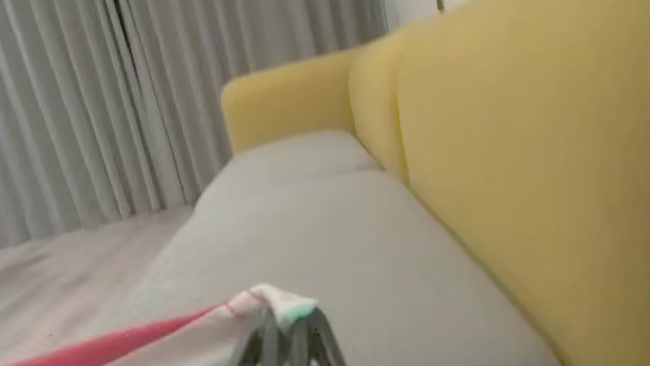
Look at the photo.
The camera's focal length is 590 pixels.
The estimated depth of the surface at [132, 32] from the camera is 11.5 feet.
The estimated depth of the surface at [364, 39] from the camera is 11.7 feet.
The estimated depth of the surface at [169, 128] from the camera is 11.8 feet.
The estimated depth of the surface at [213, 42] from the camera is 11.6 feet.
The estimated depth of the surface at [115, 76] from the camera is 11.6 feet.
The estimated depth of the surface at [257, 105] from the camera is 9.0 feet.
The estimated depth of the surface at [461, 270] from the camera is 2.4 feet.
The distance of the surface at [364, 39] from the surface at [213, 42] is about 2.9 feet.
